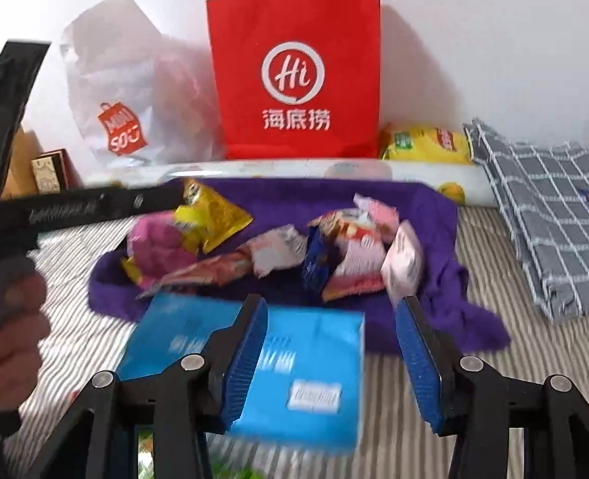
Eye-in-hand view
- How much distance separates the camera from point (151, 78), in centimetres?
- It's roughly 37.5 centimetres from the lens.
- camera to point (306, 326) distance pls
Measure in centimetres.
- Depth: 18.6 centimetres.
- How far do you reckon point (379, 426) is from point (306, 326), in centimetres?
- Looks like 8.9 centimetres.
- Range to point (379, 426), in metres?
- Somewhere near 0.182 metres.
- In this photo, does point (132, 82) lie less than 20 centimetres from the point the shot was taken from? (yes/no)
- no
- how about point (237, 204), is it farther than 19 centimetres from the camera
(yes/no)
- yes
